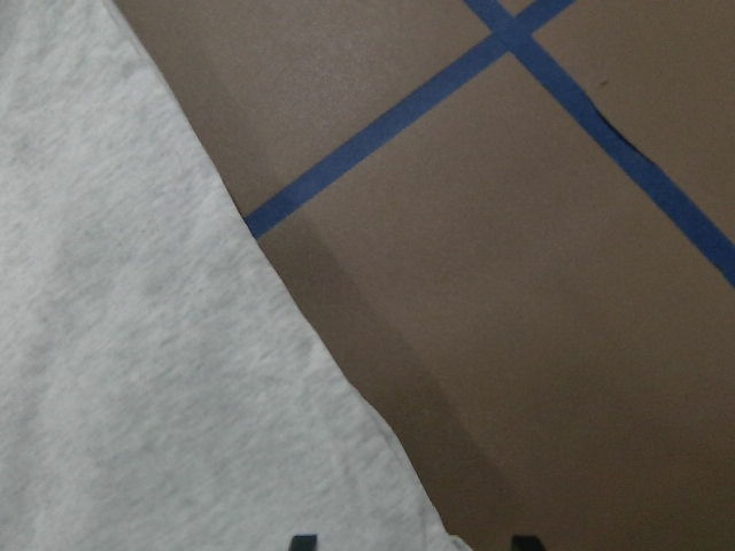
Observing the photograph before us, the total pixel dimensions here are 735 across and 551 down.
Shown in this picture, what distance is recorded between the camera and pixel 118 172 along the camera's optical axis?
0.684 feet

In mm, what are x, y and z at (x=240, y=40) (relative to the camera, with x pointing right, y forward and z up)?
(-53, 220, 97)

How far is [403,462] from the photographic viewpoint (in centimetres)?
17.1

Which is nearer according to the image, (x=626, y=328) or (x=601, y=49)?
(x=626, y=328)

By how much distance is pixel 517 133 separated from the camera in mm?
195

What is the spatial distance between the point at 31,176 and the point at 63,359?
8.1 centimetres

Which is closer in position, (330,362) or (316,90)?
(330,362)

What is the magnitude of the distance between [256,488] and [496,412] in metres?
0.084

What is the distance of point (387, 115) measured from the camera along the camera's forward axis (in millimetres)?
203

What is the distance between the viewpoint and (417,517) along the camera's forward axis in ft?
0.551

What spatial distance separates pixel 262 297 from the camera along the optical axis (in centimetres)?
18.3

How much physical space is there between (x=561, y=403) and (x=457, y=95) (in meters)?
0.117

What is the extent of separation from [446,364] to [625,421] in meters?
0.059

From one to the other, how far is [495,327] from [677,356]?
5.8 cm

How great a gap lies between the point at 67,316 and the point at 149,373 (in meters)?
0.042

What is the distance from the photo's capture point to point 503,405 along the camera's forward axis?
0.579 ft

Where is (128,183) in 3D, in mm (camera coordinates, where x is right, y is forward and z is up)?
(-94, 206, 35)

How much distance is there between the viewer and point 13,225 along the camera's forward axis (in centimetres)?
21.5

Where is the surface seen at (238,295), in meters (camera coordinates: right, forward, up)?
(-0.045, 0.184, -0.008)

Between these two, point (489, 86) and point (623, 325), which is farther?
point (489, 86)

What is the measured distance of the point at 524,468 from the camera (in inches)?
6.76
